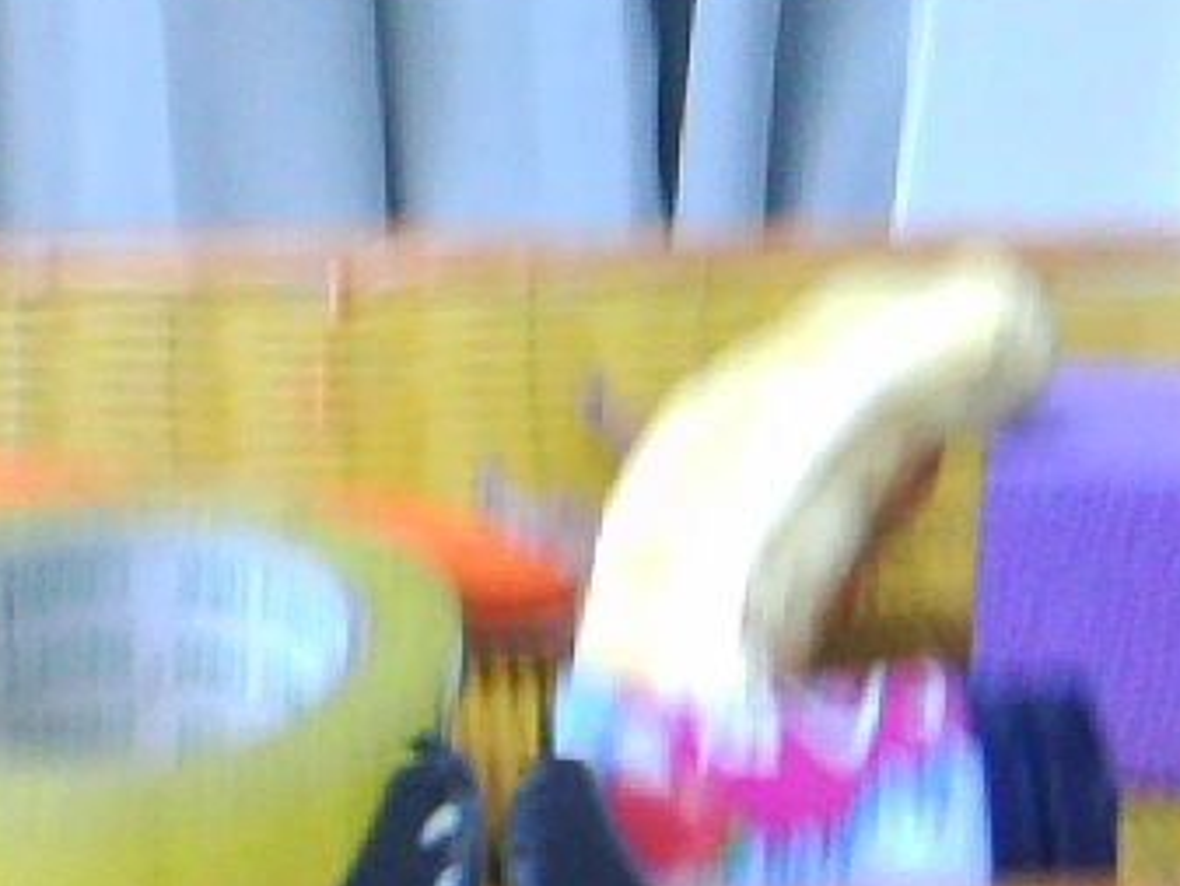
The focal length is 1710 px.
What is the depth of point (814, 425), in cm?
32.7
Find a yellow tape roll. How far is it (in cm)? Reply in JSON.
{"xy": [99, 716], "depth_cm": 31.5}
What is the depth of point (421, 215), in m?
0.64
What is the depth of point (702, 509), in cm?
33.2
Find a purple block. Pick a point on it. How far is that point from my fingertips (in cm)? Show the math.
Where the fingertips would meet: at (486, 880), depth ~ 11.7 cm
Purple block: at (1157, 502), depth ~ 30.7 cm
Ahead = object depth - fingertip depth = 30.7 - 11.7 = 19.0 cm
Right of the fingertips ~ 12.1 cm
Down from the fingertips ~ -1.6 cm
Straight-line distance = sqrt(ahead**2 + right**2 + down**2) = sqrt(19.0**2 + 12.1**2 + (-1.6)**2) = 22.6 cm
